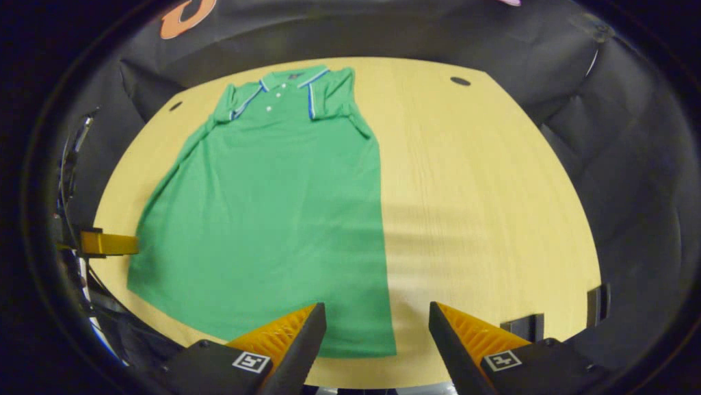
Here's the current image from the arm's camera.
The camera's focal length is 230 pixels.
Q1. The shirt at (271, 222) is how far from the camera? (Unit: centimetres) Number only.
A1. 22.8

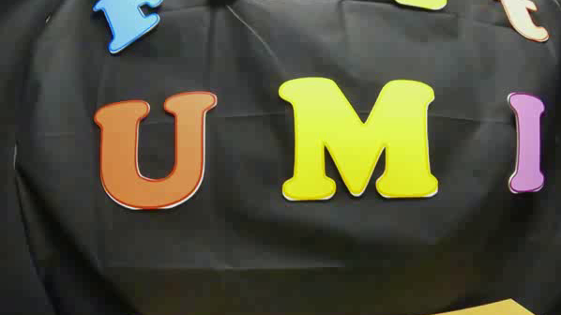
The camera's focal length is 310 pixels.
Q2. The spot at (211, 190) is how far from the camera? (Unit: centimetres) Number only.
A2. 62.0

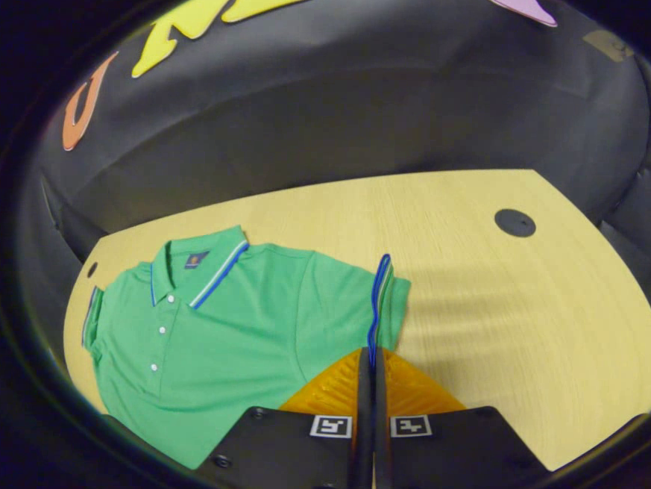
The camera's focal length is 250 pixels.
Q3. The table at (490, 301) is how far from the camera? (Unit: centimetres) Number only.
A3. 15.9

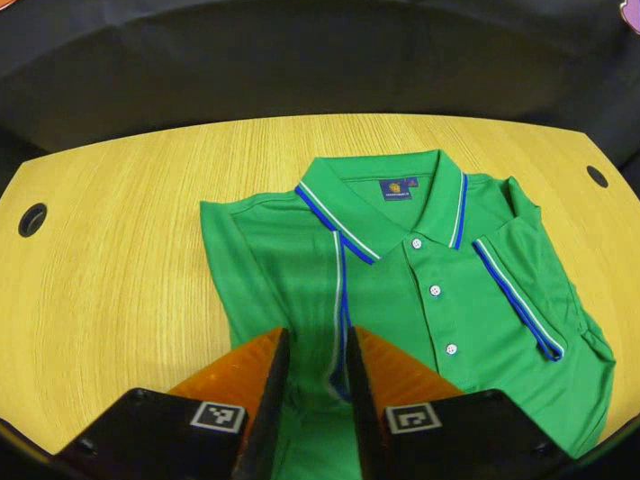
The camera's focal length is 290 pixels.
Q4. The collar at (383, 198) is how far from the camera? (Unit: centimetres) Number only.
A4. 24.1

